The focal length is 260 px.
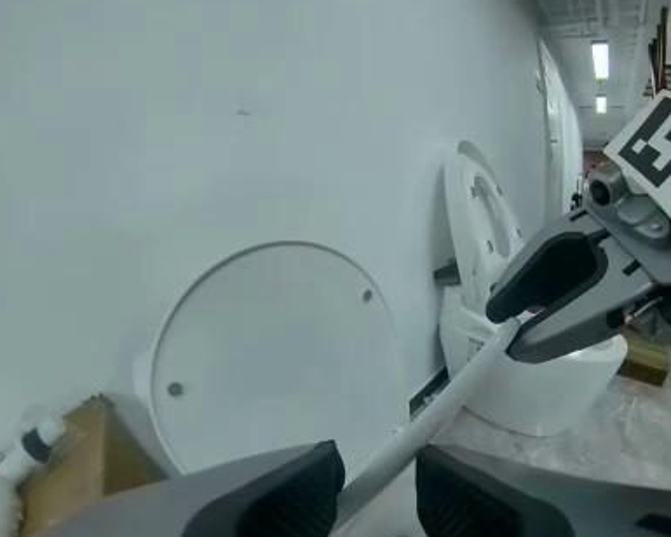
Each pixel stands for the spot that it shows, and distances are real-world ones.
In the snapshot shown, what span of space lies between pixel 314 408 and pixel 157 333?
221 mm

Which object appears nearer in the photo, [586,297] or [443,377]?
[586,297]

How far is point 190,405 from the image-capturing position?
0.798 feet

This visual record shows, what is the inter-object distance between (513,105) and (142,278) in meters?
2.006

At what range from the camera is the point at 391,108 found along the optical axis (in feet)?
2.319

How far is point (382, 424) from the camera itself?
414mm

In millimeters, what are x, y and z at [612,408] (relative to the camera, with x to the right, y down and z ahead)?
(1123, 536, 623)

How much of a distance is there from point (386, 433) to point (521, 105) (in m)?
2.171

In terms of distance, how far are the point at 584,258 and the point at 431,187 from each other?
765 mm

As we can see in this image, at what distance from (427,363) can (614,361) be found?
66.1 centimetres

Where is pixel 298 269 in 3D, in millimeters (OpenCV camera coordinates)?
(-45, 1, 328)

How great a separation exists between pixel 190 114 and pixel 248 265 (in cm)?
33.4

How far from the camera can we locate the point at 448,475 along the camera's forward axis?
0.206 ft

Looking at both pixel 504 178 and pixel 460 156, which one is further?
pixel 504 178

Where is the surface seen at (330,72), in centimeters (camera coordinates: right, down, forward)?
(-2.4, -46.6, 57.4)

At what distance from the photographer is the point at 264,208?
1.699ft

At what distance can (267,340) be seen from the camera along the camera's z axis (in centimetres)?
30.1

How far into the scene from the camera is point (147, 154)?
385 millimetres

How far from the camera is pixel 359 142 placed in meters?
0.650

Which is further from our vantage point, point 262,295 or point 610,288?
point 262,295

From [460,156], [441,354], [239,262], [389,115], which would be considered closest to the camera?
[239,262]

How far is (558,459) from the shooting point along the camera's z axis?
549 millimetres

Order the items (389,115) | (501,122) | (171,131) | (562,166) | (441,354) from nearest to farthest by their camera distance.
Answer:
(171,131), (389,115), (441,354), (501,122), (562,166)
